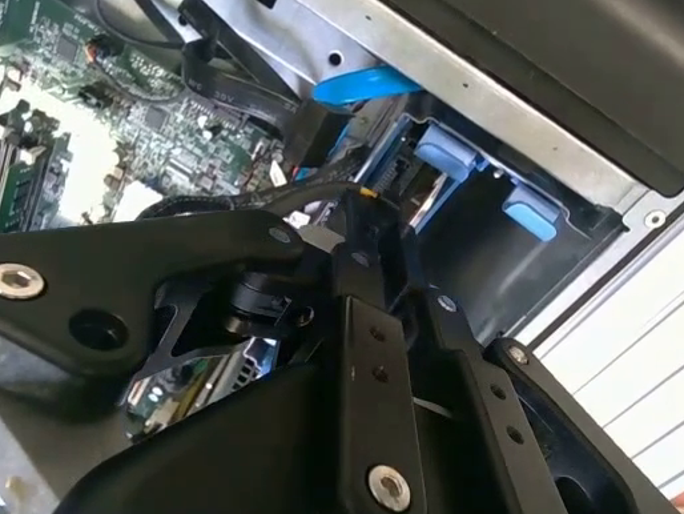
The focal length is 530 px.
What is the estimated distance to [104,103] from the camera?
30.9cm

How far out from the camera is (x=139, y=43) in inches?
11.72

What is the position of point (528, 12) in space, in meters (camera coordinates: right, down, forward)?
(0.043, -0.056, 0.119)

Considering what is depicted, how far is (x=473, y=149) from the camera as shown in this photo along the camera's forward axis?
15.4 centimetres

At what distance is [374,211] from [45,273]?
9.1cm

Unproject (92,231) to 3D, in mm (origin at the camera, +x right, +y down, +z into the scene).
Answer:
(-40, -4, 86)

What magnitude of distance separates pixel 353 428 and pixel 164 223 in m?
0.051

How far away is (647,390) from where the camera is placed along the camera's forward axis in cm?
35.7

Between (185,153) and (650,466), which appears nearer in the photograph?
(185,153)

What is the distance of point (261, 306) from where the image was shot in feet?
0.352

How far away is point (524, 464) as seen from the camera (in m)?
0.078

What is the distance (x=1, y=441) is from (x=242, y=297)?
48 millimetres

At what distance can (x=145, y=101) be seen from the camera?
1.008 ft

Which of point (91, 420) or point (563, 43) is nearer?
point (91, 420)

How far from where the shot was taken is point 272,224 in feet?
0.364

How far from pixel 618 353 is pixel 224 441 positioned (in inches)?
13.57

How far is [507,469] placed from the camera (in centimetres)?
7.4

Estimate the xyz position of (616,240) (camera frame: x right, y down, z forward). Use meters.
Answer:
(0.075, -0.005, 0.142)

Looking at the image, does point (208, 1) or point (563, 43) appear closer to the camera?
point (563, 43)

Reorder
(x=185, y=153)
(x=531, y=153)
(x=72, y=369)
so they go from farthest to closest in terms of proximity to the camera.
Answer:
(x=185, y=153) > (x=531, y=153) > (x=72, y=369)

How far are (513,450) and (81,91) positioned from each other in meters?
0.315

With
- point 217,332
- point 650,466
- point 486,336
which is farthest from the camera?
point 650,466
